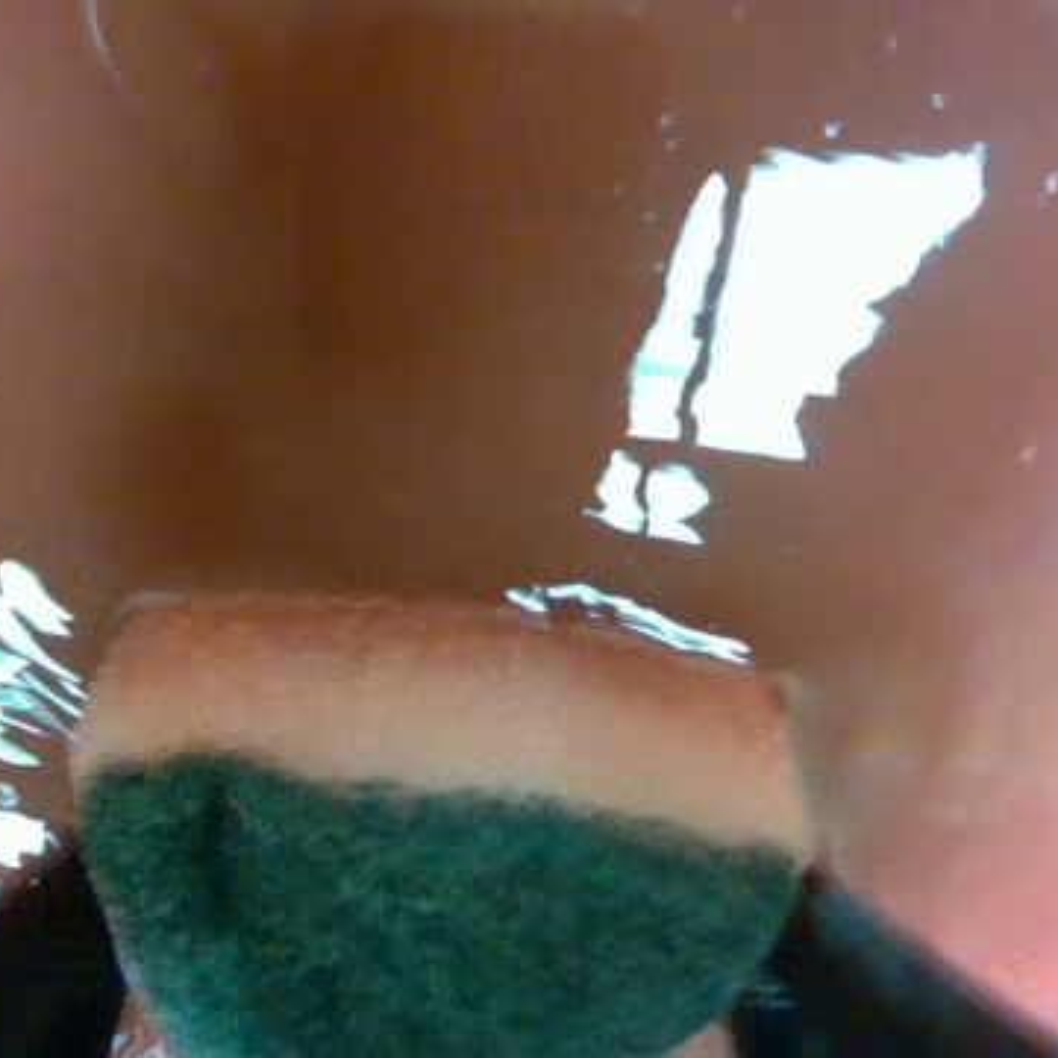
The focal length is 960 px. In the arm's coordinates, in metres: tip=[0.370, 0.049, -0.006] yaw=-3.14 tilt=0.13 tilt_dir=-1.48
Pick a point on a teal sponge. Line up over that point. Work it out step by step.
Teal sponge: pixel (357, 921)
Where the gripper would land: (420, 869)
Gap right in the picture ≈ -0.005 m
Gap up in the picture ≈ 0.014 m (measured in the arm's xy plane; from this camera angle, the point appears below the landing spot)
Picture right, in the arm's axes = (cos(yaw), sin(yaw)) = (cos(-3.14), sin(-3.14)) = (-1.000, -0.002)
Picture up, in the arm's axes = (-sin(yaw), cos(yaw)) = (0.002, -1.000)
Move = gap right × picture right + gap up × picture up = -0.005 × (-1.000, -0.002) + 0.014 × (0.002, -1.000) = (0.005, -0.014) m
Target = tip + move = (0.370, 0.049) + (0.005, -0.014) = (0.375, 0.035) m
Length of the move = √(0.005² + (-0.014)²) = 0.015 m
Lined up before moving (within 0.02 m)? 0.015 < 0.02, so yes
